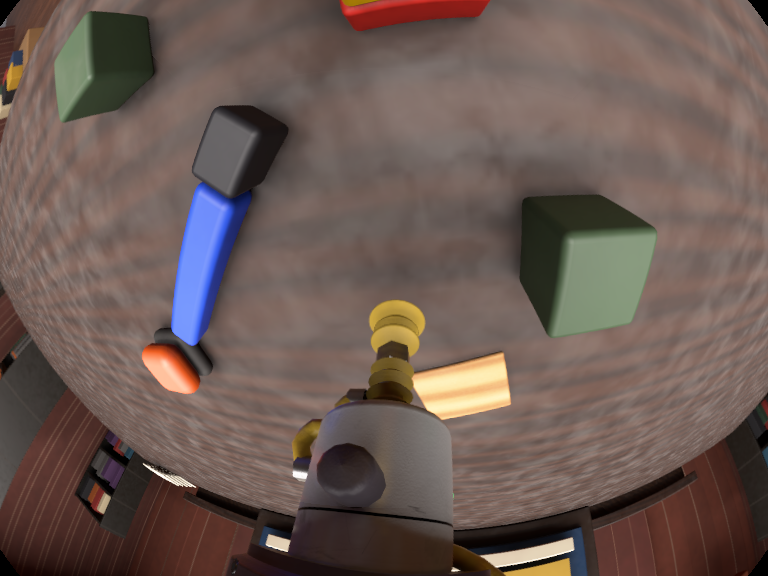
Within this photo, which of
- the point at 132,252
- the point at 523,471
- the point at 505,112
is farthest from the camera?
the point at 523,471

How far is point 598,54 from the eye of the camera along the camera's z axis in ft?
0.234

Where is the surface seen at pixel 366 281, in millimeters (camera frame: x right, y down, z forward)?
(-10, -4, 156)

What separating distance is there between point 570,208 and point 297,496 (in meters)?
0.709

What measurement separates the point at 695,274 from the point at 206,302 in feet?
1.181

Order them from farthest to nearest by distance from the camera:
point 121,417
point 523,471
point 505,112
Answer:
point 121,417
point 523,471
point 505,112

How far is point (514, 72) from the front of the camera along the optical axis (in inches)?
3.47

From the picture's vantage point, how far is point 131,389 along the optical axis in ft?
1.090

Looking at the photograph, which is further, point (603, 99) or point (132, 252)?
point (132, 252)

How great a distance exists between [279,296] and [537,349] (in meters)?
0.178

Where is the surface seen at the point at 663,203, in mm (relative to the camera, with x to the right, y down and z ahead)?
(170, -51, 103)

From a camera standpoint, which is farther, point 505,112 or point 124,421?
point 124,421

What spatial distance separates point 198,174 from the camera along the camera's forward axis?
9.6cm

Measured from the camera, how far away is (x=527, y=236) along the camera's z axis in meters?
0.119

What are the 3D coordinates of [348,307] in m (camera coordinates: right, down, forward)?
(-0.021, 0.012, 0.168)

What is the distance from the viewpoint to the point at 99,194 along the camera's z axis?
135 millimetres

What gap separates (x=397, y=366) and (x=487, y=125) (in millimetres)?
108

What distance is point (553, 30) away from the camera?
2.80 inches

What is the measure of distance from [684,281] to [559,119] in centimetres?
17.0

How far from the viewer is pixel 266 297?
171mm

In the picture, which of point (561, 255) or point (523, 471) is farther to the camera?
point (523, 471)

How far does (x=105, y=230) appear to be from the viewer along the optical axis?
0.505ft

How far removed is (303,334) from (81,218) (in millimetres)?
258
